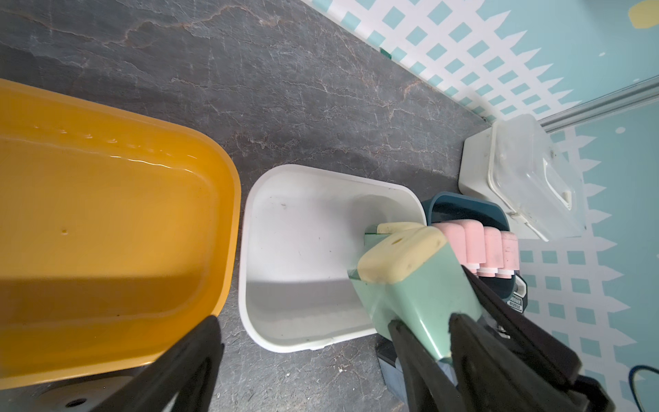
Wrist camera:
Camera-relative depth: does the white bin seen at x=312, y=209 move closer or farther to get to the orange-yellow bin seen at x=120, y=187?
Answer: closer
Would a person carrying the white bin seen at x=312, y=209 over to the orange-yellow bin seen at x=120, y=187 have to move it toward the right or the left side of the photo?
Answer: left
